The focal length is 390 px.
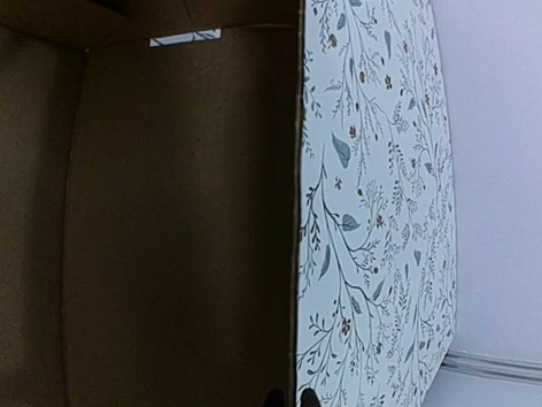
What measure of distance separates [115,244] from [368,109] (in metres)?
0.26

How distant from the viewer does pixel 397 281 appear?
41.4 centimetres

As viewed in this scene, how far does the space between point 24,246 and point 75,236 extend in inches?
0.99

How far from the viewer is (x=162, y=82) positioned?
0.511 ft

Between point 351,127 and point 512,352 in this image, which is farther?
point 512,352

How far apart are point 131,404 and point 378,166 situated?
0.29 meters

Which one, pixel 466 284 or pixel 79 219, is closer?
pixel 79 219

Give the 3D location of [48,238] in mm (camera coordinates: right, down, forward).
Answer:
(-102, 16, 159)

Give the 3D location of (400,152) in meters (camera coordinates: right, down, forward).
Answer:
(0.139, -0.055, 0.405)

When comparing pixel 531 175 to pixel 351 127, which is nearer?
pixel 351 127

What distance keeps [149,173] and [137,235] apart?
0.088 ft

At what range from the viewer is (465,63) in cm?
51.9

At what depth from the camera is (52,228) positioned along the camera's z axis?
0.526 feet

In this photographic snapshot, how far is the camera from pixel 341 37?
1.000ft

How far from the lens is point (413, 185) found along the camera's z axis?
0.44m

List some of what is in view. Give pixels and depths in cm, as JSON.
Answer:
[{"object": "upright box wall", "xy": [148, 251], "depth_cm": 15.8}]

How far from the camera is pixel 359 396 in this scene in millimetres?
360

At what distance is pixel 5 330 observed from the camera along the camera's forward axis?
0.453 feet
